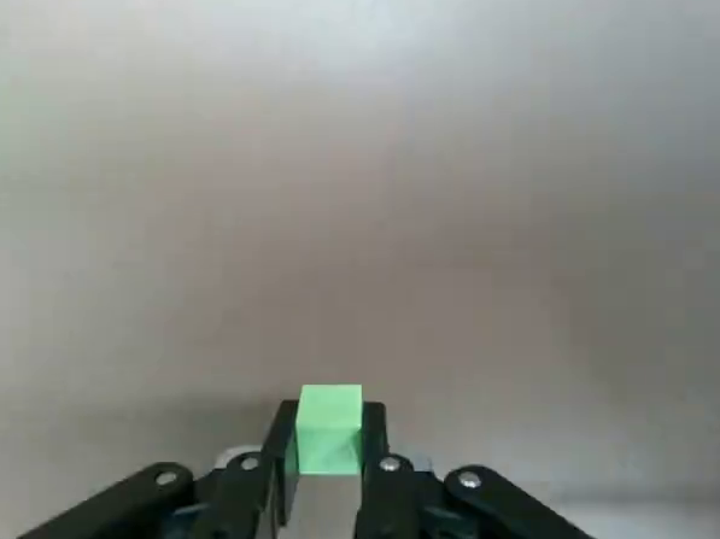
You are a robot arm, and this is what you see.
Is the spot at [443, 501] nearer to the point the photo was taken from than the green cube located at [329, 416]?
yep

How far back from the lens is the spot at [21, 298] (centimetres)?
28.3 centimeters

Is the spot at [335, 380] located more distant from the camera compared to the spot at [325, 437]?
yep

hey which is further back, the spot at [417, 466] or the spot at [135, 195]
the spot at [135, 195]

